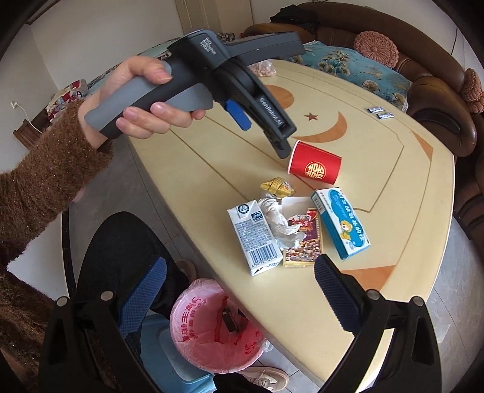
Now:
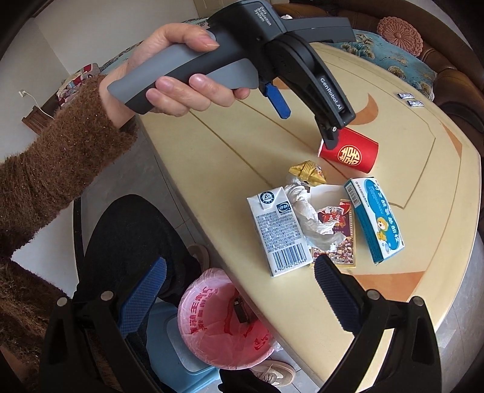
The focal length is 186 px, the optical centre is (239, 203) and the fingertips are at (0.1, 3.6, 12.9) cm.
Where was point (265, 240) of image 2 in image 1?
[243, 242]
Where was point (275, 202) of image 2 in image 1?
[249, 212]
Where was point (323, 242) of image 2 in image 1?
[289, 241]
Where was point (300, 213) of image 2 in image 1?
[271, 220]
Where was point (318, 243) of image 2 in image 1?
[285, 242]
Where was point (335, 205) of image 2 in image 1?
[304, 213]
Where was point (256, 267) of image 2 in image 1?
[238, 269]
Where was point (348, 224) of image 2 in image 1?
[315, 228]
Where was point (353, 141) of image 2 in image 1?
[318, 157]
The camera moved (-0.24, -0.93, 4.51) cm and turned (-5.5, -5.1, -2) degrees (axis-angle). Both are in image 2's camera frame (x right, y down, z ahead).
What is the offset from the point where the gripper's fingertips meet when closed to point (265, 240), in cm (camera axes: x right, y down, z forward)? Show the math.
In image 1: (243, 242)
Lens distortion: small
Corrected for the turn = (243, 242) rotated by (5.5, 5.1, 2) degrees = (258, 224)
Shift in y = 224 − 240 = -16 px
Pixels from centre = 224 − 203 = 21 px
Depth = (focal length × move down − pixels from centre × move ahead) ÷ shift = (186 × (-0.93) − 21 × 4.51) ÷ (-16) = (-172.98 − 94.71) ÷ (-16) = -267.69 ÷ (-16) = 16.7 cm
Right of the camera = (x − centre x) × depth ÷ focal length = (265 − 239) × 16.7 ÷ 186 = 2.3 cm
Down from the camera = (y − centre y) × depth ÷ focal length = (240 − 203) × 16.7 ÷ 186 = 3.3 cm
From the fingertips = (right, down, depth) − fingertips = (2.3, 3.3, 16.7) − (0.1, 3.6, 12.9) = (2.2, -0.3, 3.8) cm
Between the fingers? no
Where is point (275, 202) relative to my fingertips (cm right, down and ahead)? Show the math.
In image 1: (249, 212)
Lens distortion: small
Corrected for the turn = (249, 212) rotated by (5.5, 5.1, 2) degrees = (266, 195)
Shift in x = 266 − 275 = -9 px, too small to triangulate
Estimated depth ≈ 18.2 cm
Right of the camera = (x − centre x) × depth ÷ focal length = (275 − 239) × 18.2 ÷ 186 = 3.5 cm
Down from the camera = (y − centre y) × depth ÷ focal length = (202 − 203) × 18.2 ÷ 186 = -0.1 cm
From the fingertips = (right, down, depth) − fingertips = (3.5, -0.1, 18.2) − (0.1, 3.6, 12.9) = (3.4, -3.7, 5.3) cm
Between the fingers? no
